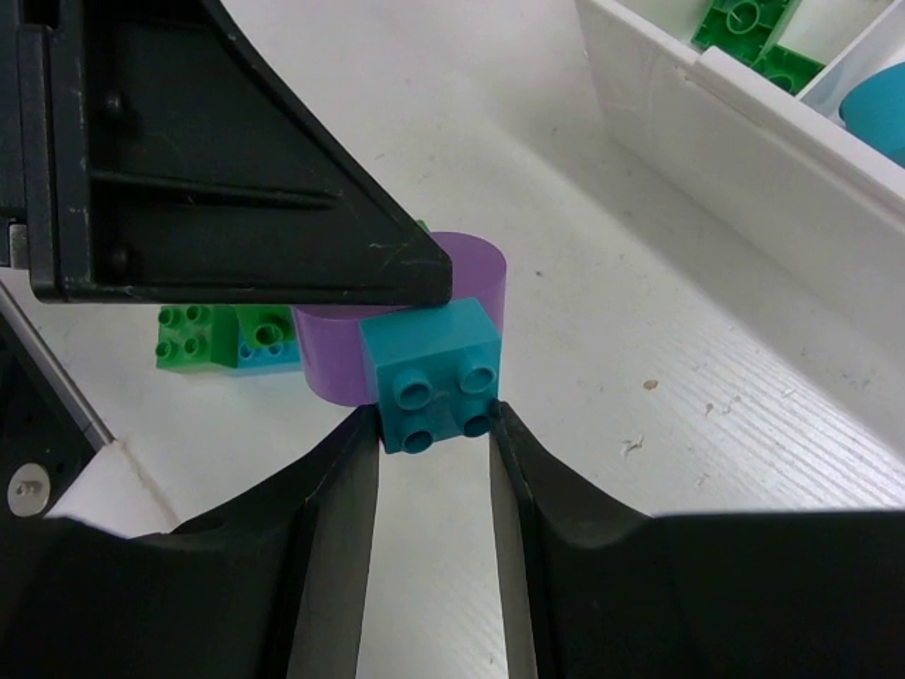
Along the viewing direction, how far away is the green brick near (195,333)?
26.1 centimetres

Tell me the width of the small teal brick near (431,360) in the real world.
3.1 centimetres

How distant is the small teal brick near (431,360) from the green brick near (195,333)?
17.7 centimetres

what depth is the small teal brick near (431,360) at
12.8 centimetres

